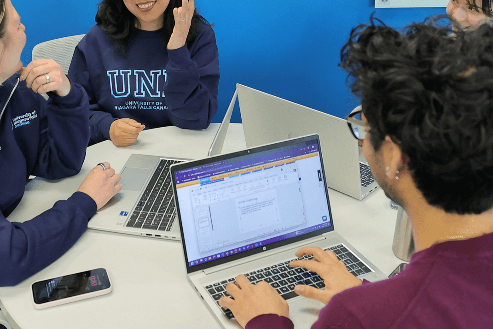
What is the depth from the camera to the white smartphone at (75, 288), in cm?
113.5
